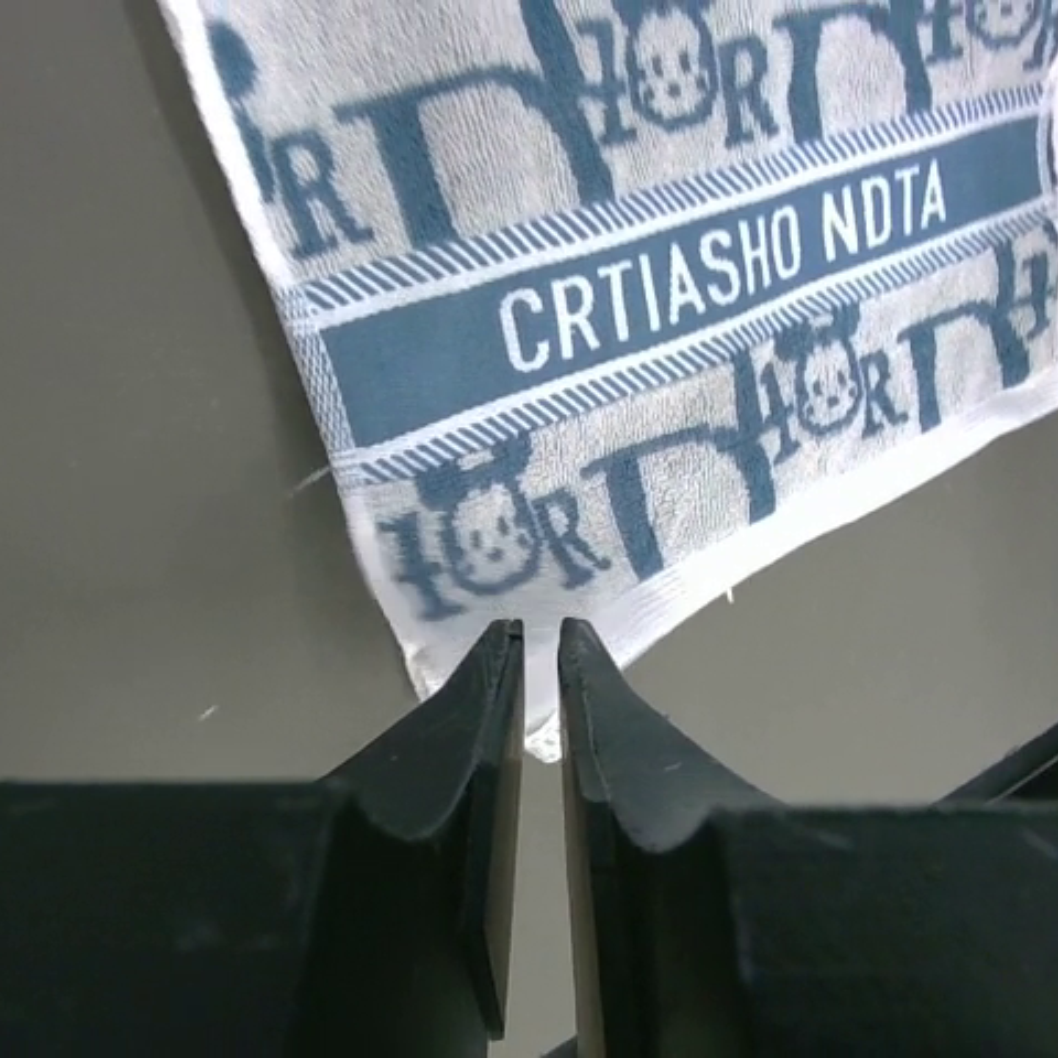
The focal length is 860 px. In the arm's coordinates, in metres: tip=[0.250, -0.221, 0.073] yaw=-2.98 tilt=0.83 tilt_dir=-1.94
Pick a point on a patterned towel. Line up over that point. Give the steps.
Patterned towel: pixel (651, 285)
Spot straight below the gripper: (429, 579)
Gap right in the image ~ 0.056 m
Gap up in the image ~ 0.066 m
Image right, in the arm's axes = (cos(yaw), sin(yaw)) = (cos(-2.98), sin(-2.98)) = (-0.987, -0.161)
Image up, in the arm's axes = (-sin(yaw), cos(yaw)) = (0.161, -0.987)
Move = gap right * image right + gap up * image up = 0.056 * (-0.987, -0.161) + 0.066 * (0.161, -0.987) = (-0.045, -0.074) m
Target = tip + move = (0.250, -0.221) + (-0.045, -0.074) = (0.205, -0.295) m
Length of the move = sqrt((-0.045)**2 + (-0.074)**2) = 0.087 m
Lined up before the move (within 0.02 m)? 0.087 >= 0.02, so no
